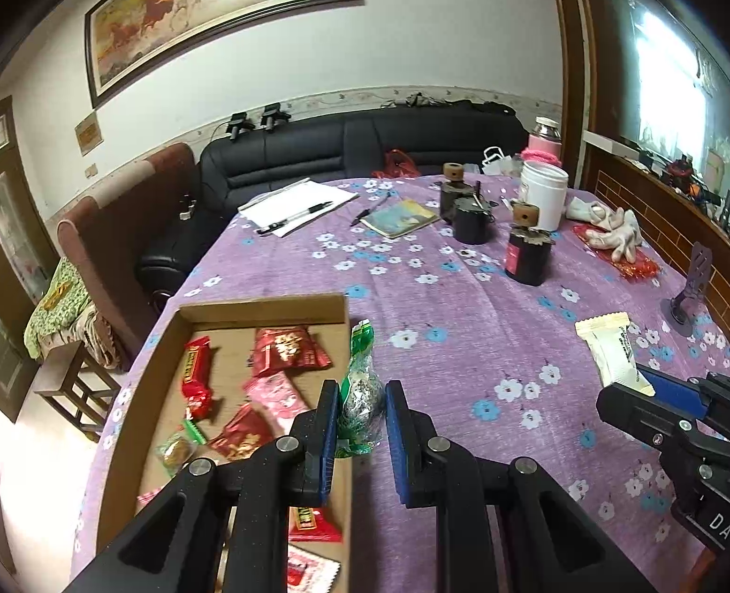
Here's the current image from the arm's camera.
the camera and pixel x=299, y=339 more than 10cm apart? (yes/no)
Yes.
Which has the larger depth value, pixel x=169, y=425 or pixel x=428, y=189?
pixel x=428, y=189
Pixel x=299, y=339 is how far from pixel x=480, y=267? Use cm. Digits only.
23.9
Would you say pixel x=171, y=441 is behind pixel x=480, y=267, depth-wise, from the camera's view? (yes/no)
No.
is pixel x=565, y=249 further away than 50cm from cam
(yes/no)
No.
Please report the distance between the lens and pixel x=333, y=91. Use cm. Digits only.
127.5
